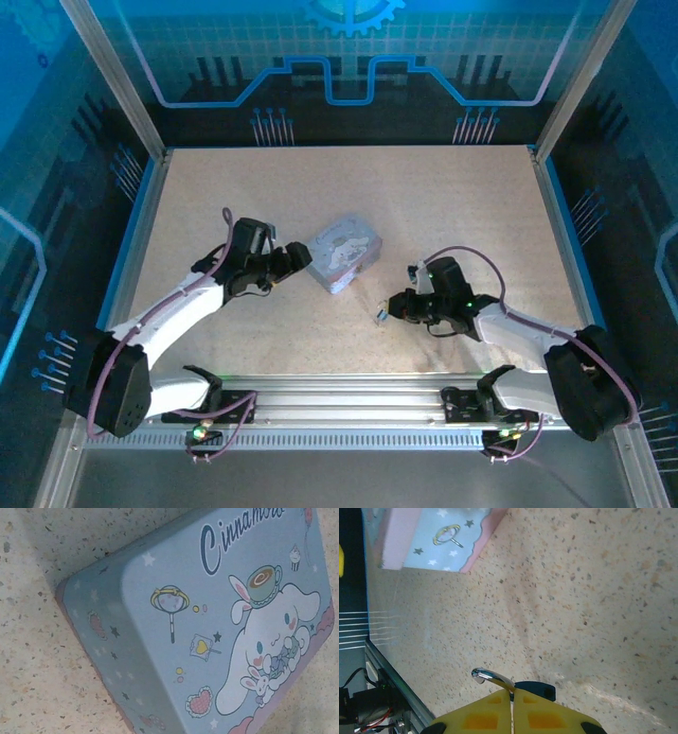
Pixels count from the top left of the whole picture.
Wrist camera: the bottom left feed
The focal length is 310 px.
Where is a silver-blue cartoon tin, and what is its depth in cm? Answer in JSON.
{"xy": [224, 621], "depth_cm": 16.3}
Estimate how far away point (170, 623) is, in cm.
14.0
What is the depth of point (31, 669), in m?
0.178
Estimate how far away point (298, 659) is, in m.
0.213
